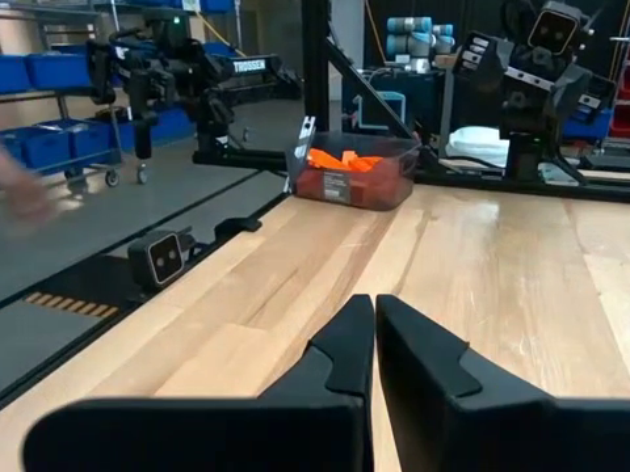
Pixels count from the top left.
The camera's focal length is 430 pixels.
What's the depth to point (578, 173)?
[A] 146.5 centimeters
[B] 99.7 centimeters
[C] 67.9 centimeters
[C]
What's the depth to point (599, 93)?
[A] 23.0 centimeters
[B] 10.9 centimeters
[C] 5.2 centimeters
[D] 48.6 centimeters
[D]
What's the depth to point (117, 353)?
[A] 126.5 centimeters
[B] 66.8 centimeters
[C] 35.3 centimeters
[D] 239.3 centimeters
[C]
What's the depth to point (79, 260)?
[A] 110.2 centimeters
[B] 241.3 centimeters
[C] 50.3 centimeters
[B]
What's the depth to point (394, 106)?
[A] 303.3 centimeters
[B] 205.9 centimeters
[A]
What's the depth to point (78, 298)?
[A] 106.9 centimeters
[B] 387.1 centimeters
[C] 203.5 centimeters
[C]
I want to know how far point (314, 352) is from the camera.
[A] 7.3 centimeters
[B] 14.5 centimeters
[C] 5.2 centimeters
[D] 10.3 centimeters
[A]
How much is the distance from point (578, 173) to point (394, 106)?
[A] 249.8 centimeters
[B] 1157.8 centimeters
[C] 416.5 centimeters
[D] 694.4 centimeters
[A]
